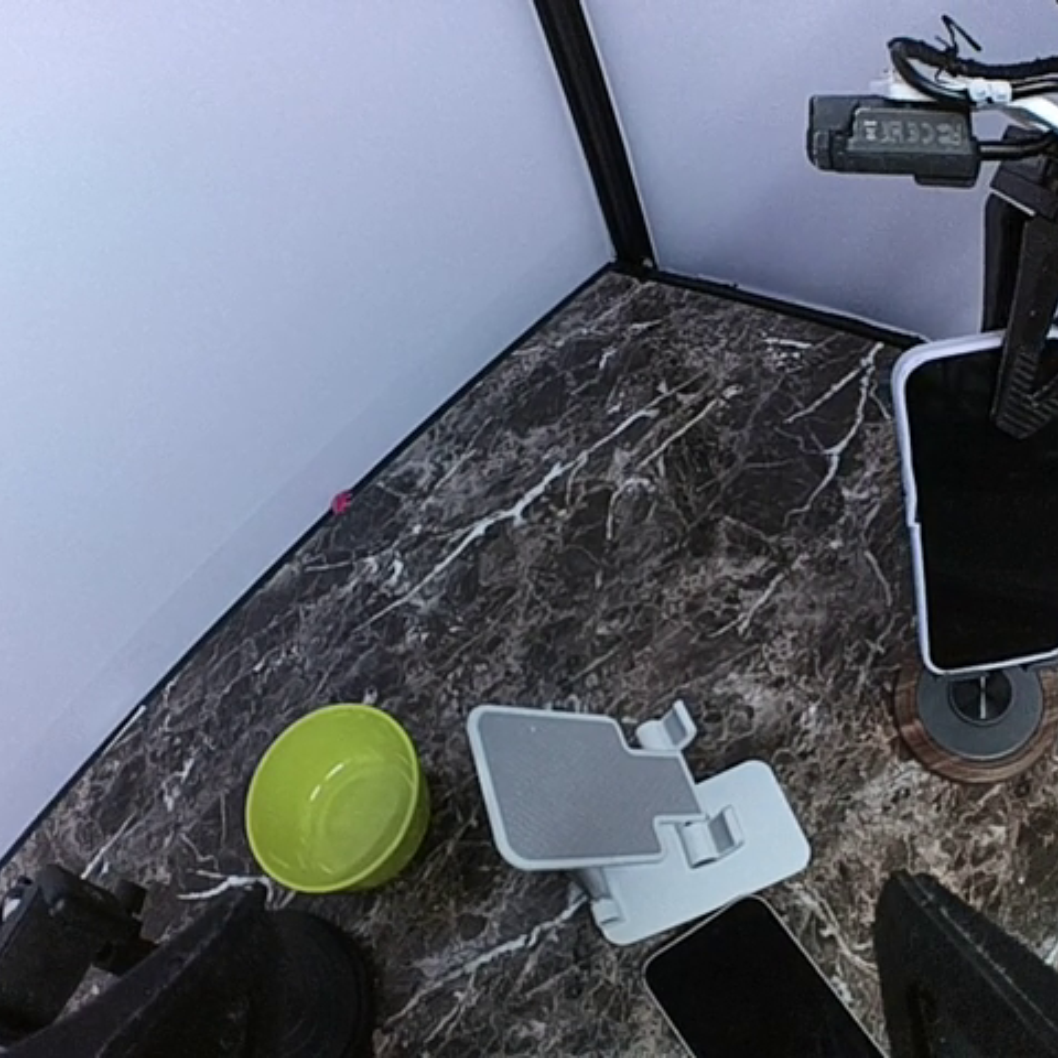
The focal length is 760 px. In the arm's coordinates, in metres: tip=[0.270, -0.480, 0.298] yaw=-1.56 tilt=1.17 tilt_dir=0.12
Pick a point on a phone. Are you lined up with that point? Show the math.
Phone: at (739, 990)
Where the gripper would land if it went straight down: (738, 1038)
Gap right in the image ~ 0.002 m
Gap up in the image ~ 0.024 m
Image right, in the arm's axes = (cos(yaw), sin(yaw)) = (cos(-1.56), sin(-1.56)) = (0.011, -1.000)
Image up, in the arm's axes = (-sin(yaw), cos(yaw)) = (1.000, 0.011)
Move = gap right * image right + gap up * image up = 0.002 * (0.011, -1.000) + 0.024 * (1.000, 0.011) = (0.024, -0.002) m
Goal = tip + move = (0.270, -0.480) + (0.024, -0.002) = (0.294, -0.482) m
Length of the move = sqrt(0.024**2 + (-0.002)**2) = 0.024 m
Lined up (within 0.02 m)? 0.024 >= 0.02, so no
